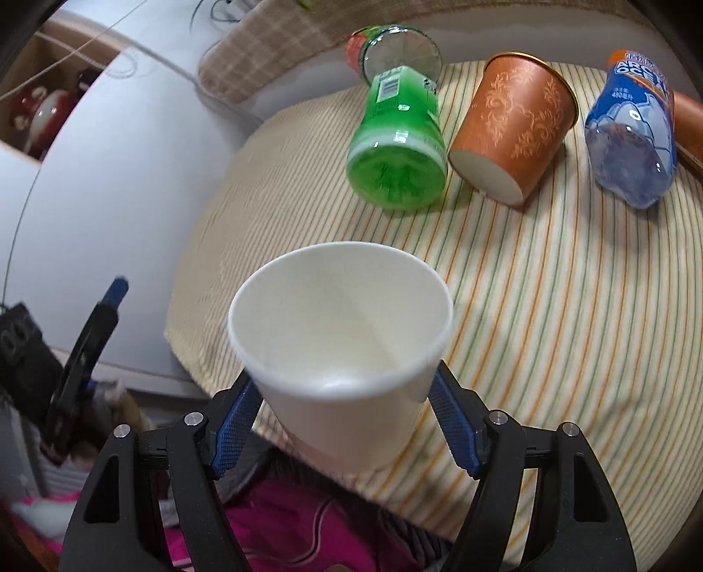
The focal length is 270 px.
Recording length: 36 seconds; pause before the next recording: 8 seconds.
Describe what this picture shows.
A black gripper with blue pads is around a white cup above a striped cloth, with bottles, a jar and patterned orange cups farther back.
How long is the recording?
36 seconds
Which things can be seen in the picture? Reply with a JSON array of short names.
["white cup", "orange patterned cup", "green bottle", "blue-labelled bottle", "jar", "striped cloth", "black gripper fingers"]
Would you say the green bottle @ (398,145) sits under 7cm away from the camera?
no
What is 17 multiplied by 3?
51
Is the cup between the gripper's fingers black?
No, it's white.
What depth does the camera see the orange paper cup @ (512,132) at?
9.9cm
